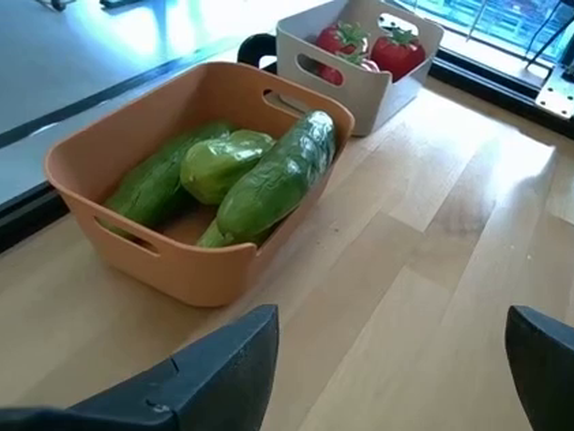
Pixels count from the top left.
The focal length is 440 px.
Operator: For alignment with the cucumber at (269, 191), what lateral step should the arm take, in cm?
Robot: Best guess: 6.4 cm left.
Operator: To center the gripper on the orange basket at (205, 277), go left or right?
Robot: Left, I think.
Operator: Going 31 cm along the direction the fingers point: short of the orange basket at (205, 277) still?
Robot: No.
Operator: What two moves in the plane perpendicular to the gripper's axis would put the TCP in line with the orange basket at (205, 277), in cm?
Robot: The gripper should go 10.3 cm left and 5.4 cm down.
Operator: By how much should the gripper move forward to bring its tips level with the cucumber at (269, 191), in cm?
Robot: Close to 17.8 cm.
